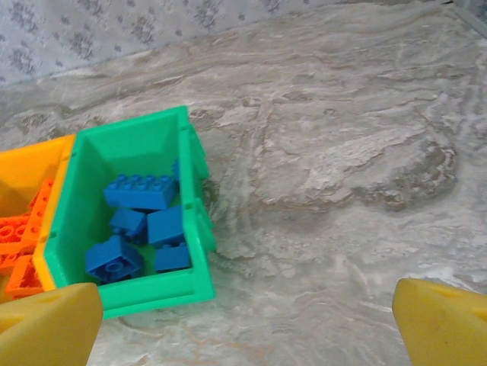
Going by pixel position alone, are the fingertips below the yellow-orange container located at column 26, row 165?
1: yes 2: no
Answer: 1
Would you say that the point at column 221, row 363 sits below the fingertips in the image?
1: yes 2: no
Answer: 1
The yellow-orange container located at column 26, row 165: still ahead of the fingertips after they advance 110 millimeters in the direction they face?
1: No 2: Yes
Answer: 2
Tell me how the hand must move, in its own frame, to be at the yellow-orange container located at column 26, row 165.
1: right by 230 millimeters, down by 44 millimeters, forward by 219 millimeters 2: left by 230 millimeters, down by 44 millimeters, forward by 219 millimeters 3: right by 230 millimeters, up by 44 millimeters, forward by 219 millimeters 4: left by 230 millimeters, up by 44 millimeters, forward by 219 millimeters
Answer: 2
